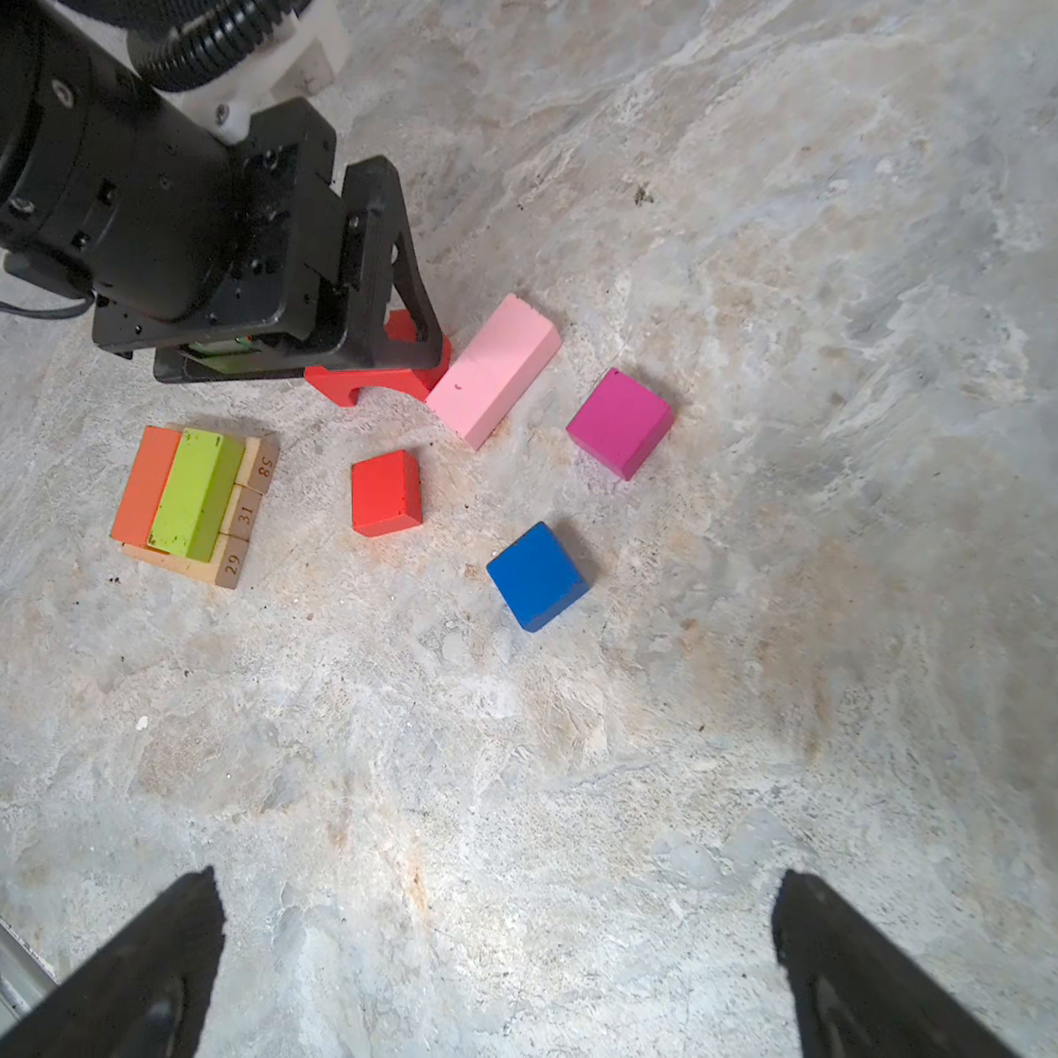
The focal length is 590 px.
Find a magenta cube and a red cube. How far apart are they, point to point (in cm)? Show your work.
Magenta cube: pixel (621, 424), depth: about 23.2 cm
Red cube: pixel (385, 479), depth: about 26.9 cm
Gap across the image: about 10.0 cm
Depth gap = 26.9 - 23.2 = 3.7 cm
Total distance = sqrt(gap across the image^2 + depth gap^2) = sqrt(10.0^2 + 3.7^2) = 10.7 cm
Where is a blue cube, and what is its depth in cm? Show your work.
Location: (532, 570)
Edge pixels: (511, 544), (561, 611)
Apparent size = sqrt((561 - 511)^2 + (611 - 544)^2) = 84 px
Actual size: about 3.2 cm
Depth = focal length * actual size / apparent size = 590 * 3.2 / 84 = 22.5 cm
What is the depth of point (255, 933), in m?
0.27
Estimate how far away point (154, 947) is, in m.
0.08
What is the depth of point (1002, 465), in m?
0.19
